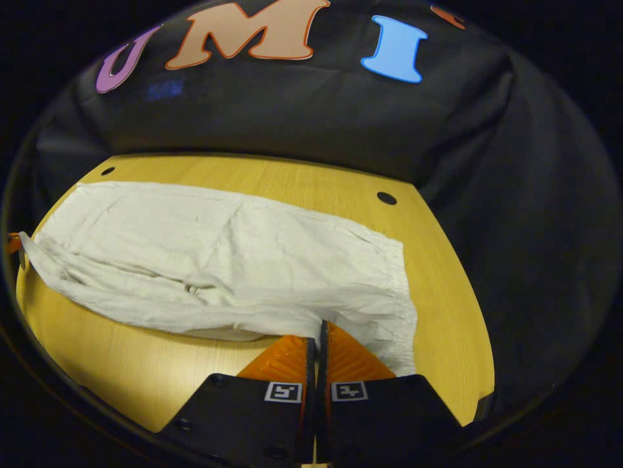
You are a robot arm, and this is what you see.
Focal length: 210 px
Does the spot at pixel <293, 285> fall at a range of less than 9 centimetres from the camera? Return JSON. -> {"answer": false}
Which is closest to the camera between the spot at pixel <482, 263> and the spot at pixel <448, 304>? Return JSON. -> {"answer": "spot at pixel <448, 304>"}
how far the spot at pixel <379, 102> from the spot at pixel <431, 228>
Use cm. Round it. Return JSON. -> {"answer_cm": 35}
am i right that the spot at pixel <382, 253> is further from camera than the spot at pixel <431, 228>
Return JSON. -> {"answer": false}
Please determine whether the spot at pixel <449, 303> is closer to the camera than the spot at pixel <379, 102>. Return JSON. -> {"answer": true}
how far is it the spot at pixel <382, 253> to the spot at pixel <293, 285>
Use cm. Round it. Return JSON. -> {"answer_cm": 15}
